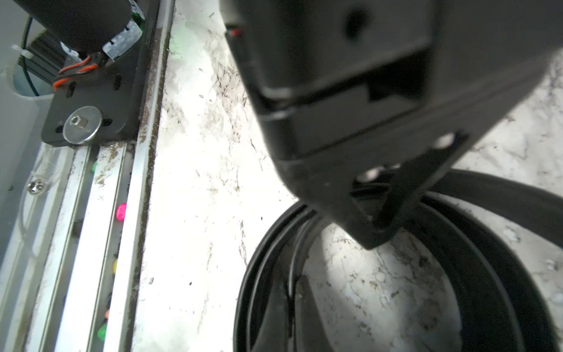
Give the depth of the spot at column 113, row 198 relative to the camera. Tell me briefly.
The depth is 14.7 cm.
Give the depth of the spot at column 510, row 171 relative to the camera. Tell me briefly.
The depth is 12.3 cm.
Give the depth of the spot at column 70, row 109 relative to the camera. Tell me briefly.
The depth is 16.1 cm.
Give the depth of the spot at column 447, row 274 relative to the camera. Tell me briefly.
The depth is 11.1 cm.
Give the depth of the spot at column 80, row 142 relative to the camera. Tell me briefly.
The depth is 15.0 cm.
